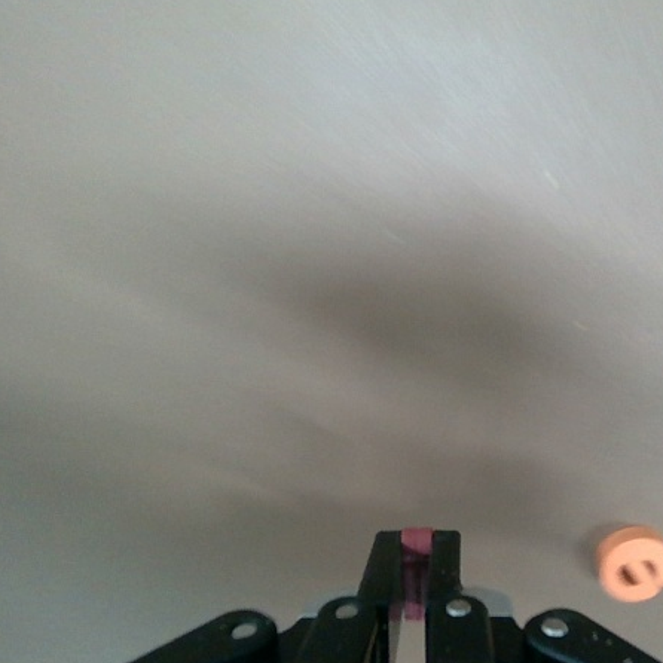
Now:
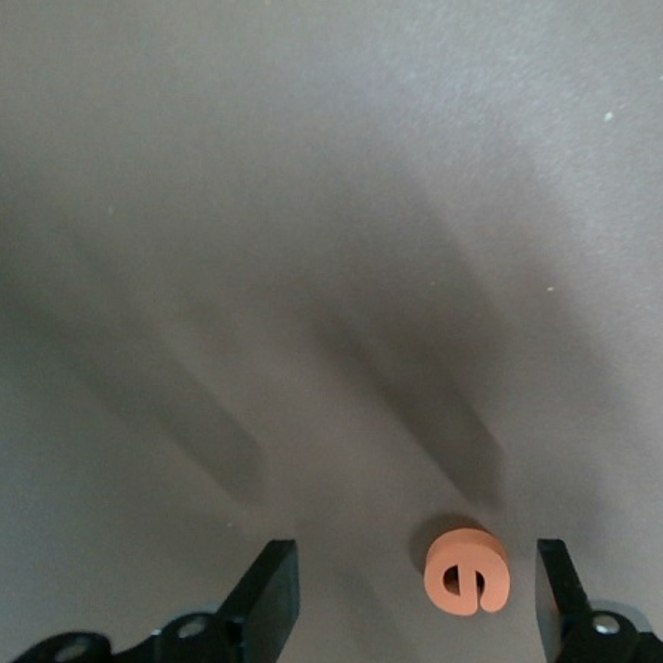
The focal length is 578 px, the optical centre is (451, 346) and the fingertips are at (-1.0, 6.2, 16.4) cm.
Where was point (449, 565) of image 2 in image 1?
[620, 563]
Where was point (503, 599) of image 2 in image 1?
out of view
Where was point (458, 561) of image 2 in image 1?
[628, 557]
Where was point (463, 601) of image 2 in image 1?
[639, 588]
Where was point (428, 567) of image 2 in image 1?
[602, 567]
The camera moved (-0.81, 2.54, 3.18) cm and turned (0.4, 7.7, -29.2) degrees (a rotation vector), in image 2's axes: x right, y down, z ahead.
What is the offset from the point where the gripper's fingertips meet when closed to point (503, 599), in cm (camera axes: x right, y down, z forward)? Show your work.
In image 1: out of view, so can't triangulate
Estimated depth ~ 17.0 cm
Right of the camera = (x - centre x) * depth / focal length = (503 - 451) * 17.0 / 578 = 1.5 cm
Down from the camera = (y - centre y) * depth / focal length = (599 - 346) * 17.0 / 578 = 7.4 cm
Offset = (right, down, depth) - fingertips = (1.5, 7.4, 17.0) - (-1.0, 6.2, 16.4) = (2.5, 1.2, 0.6) cm
Between the fingers? maybe
